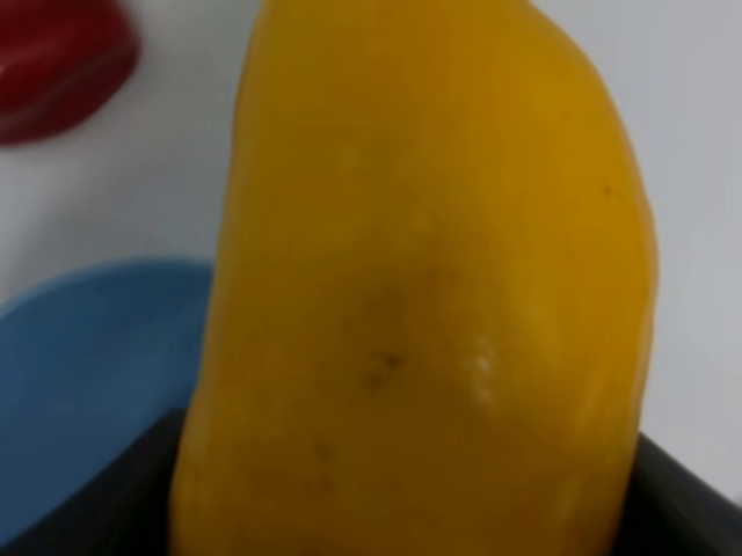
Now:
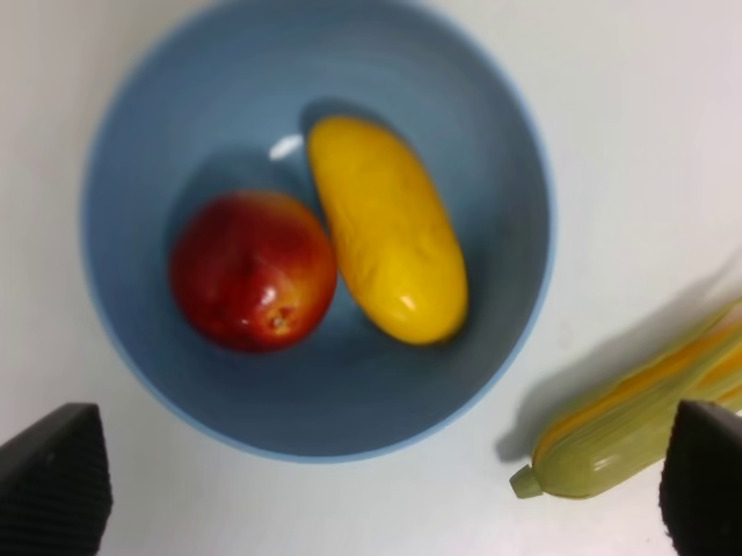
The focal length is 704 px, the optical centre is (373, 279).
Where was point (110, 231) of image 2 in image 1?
out of view
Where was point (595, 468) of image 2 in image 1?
out of view
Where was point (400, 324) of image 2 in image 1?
out of view
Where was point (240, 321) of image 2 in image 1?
out of view
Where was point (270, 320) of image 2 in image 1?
out of view
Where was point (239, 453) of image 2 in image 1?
out of view
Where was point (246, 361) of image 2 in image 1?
out of view
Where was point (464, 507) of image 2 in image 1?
out of view
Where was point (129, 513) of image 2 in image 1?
out of view
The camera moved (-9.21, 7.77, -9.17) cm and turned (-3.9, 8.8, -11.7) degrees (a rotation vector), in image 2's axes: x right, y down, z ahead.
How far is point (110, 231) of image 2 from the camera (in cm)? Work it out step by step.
Match in image 1: out of view, so can't triangulate
Depth ≈ 31.4 cm
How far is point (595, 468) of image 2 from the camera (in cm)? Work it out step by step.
Match in image 1: out of view, so can't triangulate
Depth ≈ 35.6 cm
